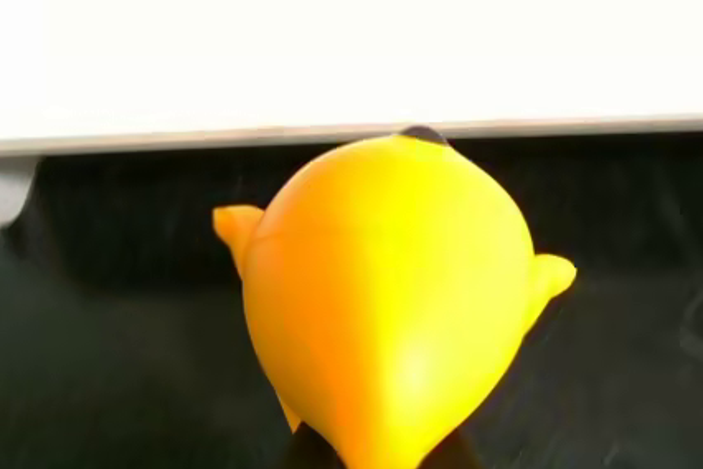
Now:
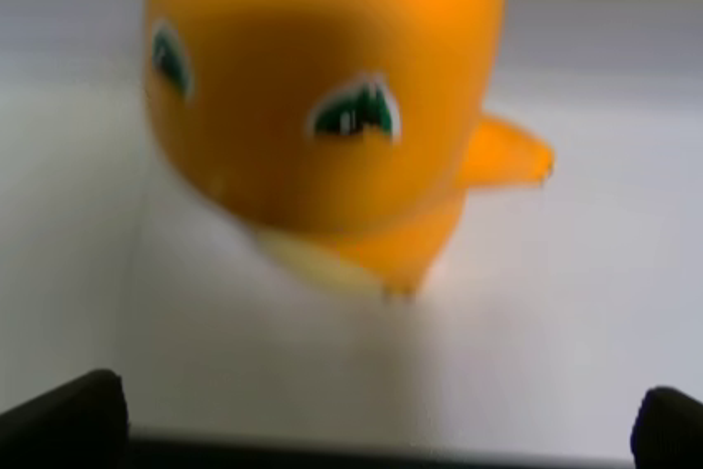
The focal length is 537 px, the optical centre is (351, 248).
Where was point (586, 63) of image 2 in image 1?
out of view
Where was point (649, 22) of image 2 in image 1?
out of view
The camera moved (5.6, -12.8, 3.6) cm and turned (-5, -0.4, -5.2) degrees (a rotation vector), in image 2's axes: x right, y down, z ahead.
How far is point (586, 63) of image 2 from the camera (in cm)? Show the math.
Match in image 1: out of view, so can't triangulate
Depth by eye ≈ 22.9 cm
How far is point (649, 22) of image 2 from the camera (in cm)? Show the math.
Match in image 1: out of view, so can't triangulate
Depth by eye ≈ 23.6 cm
